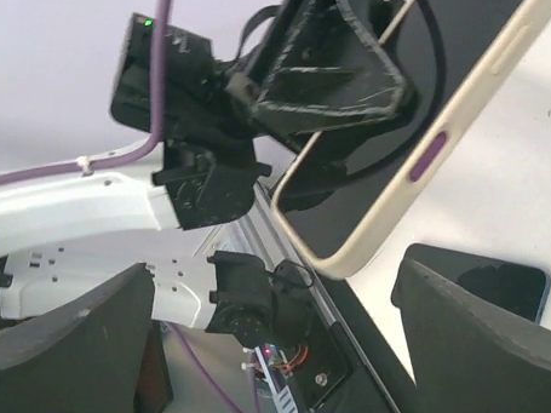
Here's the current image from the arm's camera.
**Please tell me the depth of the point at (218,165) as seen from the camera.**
Around 33 centimeters.

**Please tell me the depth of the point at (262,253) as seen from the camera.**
Around 71 centimeters.

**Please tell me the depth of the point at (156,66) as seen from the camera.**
Around 28 centimeters.

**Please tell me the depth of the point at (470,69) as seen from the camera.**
Around 15 centimeters.

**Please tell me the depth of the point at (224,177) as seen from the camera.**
Around 33 centimeters.

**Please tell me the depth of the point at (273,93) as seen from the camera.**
Around 22 centimeters.

